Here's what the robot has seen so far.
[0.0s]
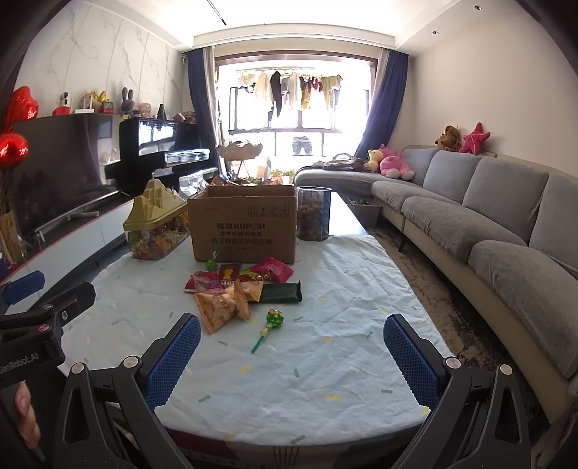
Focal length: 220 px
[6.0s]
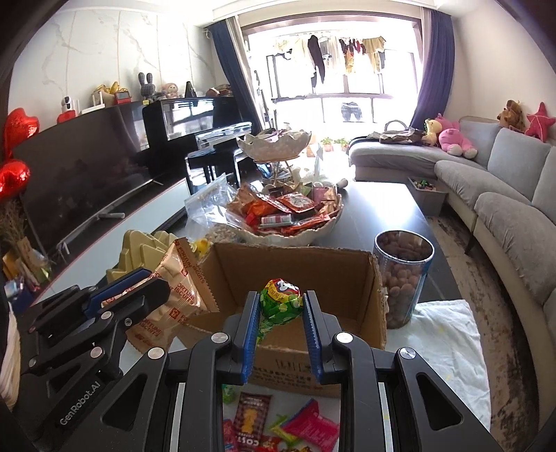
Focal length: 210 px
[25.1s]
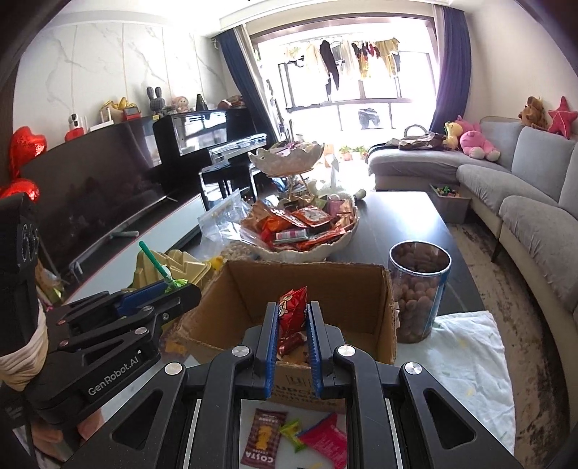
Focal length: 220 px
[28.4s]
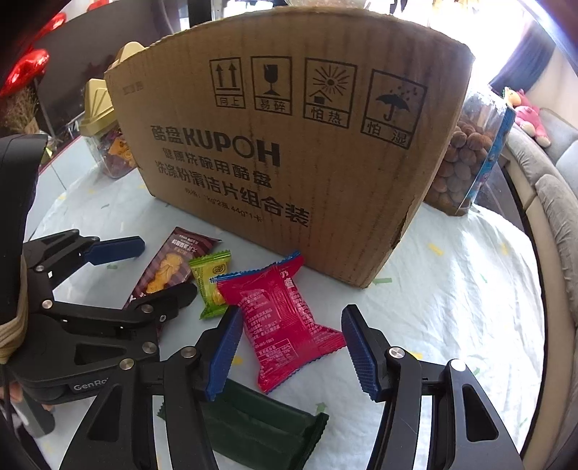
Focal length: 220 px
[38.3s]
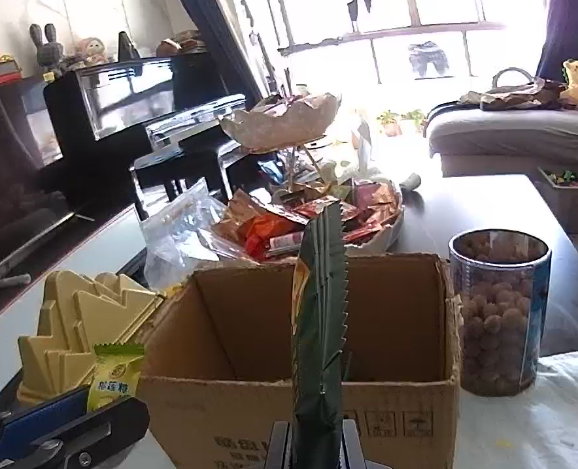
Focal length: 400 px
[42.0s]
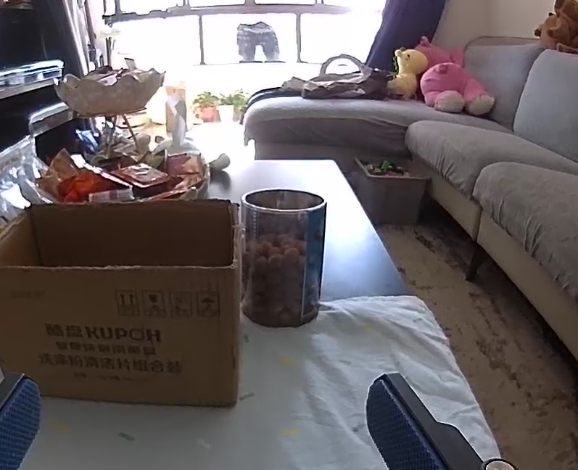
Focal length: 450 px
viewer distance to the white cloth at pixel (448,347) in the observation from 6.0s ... 24.1 centimeters
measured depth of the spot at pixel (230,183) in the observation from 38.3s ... 222.2 centimeters
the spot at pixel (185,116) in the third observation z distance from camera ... 147.0 centimeters
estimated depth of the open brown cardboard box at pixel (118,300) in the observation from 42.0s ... 32.8 centimeters
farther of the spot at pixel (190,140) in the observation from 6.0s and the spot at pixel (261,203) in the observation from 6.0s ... The spot at pixel (190,140) in the observation from 6.0s
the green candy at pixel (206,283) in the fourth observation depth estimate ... 13.7 centimeters
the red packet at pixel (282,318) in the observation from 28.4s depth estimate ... 11.0 centimeters
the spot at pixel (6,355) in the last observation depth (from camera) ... 34.6 centimeters
